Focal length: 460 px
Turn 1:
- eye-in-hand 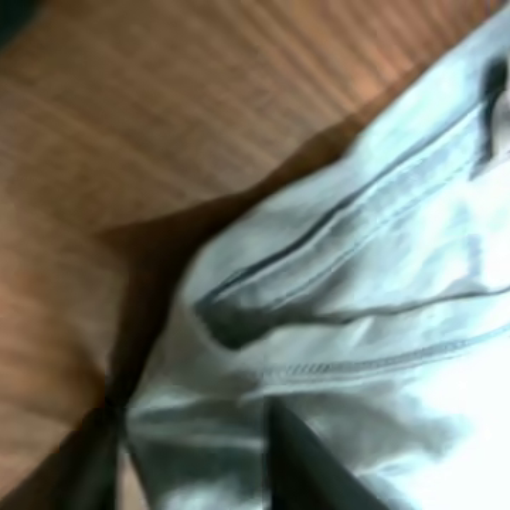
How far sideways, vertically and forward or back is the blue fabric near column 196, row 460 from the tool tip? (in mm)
1 millimetre to the right, 14 millimetres down, 1 millimetre forward
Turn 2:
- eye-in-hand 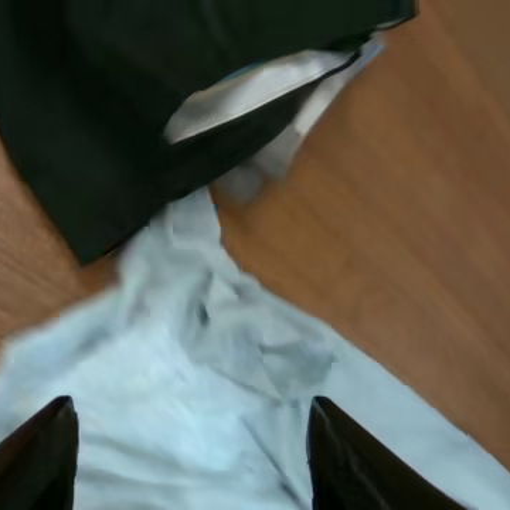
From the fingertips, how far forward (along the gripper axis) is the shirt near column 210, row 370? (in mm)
174 millimetres
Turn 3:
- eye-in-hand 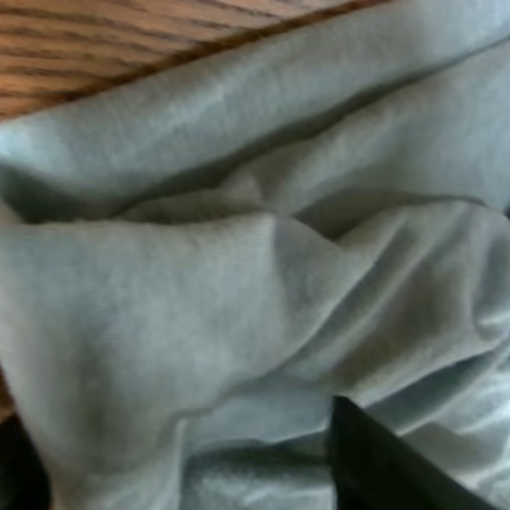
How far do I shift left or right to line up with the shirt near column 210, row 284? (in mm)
3 millimetres to the right
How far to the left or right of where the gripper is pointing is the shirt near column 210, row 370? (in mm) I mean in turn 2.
10 millimetres to the right
